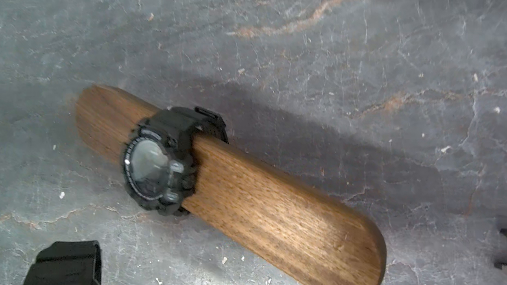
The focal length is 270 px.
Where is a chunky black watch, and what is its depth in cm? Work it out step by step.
Location: (157, 161)
Edge pixels: (132, 132), (196, 170)
Size in the image = √((196 − 132)² + (170 − 132)²) = 74 px
Real size ≈ 4.8 cm
Distance from the camera = focal length × real size / size in the image = 270 × 4.8 / 74 = 17.5 cm
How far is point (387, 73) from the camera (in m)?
0.24
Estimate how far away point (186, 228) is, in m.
0.28
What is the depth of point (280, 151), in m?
0.26
